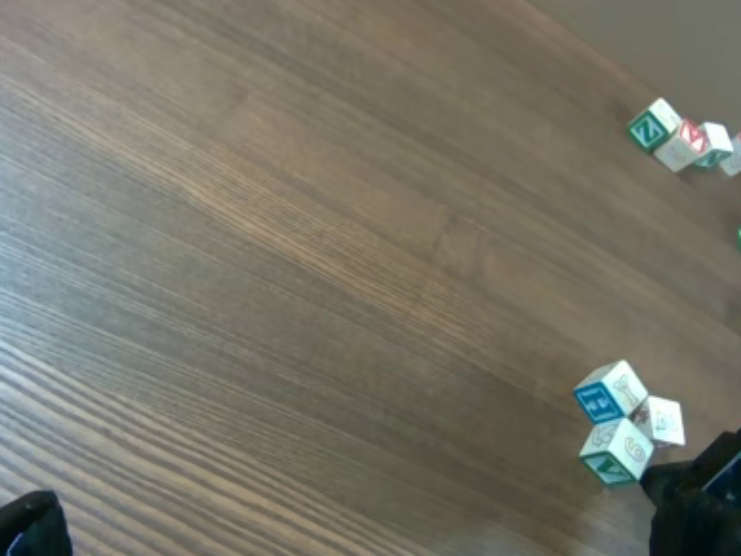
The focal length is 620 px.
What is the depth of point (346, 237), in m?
0.400
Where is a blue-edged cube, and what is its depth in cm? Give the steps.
Position in the image: (619, 449)
Edge pixels: (593, 428), (640, 475)
Span in pixels = √((640 − 593)² + (475 − 428)²) = 66 px
Actual span ≈ 4.0 cm
Distance from the camera = focal length × actual span ÷ span in pixels = 620 × 4.0 ÷ 66 = 37.6 cm
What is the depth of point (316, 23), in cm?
46.2
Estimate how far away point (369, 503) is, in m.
0.340
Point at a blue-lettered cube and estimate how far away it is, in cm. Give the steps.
Position in the image: (610, 392)
Edge pixels: (585, 411), (635, 376)
Span in pixels = √((635 − 585)² + (411 − 376)²) = 61 px
Actual span ≈ 4.0 cm
Distance from the camera = focal length × actual span ÷ span in pixels = 620 × 4.0 ÷ 61 = 40.7 cm
